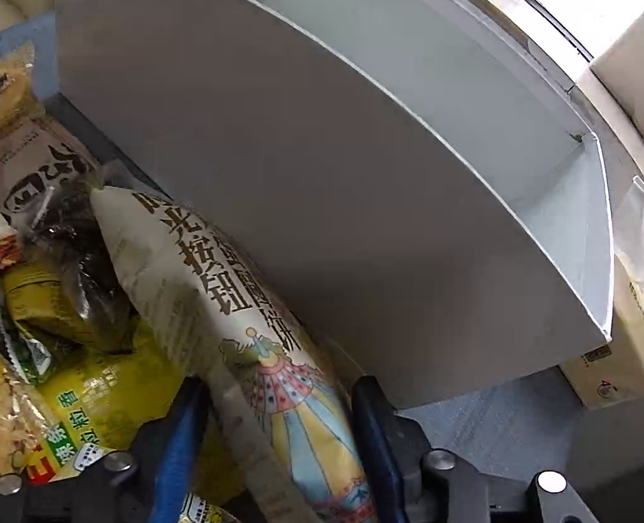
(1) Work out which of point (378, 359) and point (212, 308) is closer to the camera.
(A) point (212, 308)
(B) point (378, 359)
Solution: A
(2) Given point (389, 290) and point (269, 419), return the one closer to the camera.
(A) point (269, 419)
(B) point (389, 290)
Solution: A
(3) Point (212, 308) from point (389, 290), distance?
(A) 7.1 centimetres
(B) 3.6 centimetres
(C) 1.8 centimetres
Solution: A
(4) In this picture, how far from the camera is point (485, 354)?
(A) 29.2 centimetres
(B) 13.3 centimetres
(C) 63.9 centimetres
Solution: B
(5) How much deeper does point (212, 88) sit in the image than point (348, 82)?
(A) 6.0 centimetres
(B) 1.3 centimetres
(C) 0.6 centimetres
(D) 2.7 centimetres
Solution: D
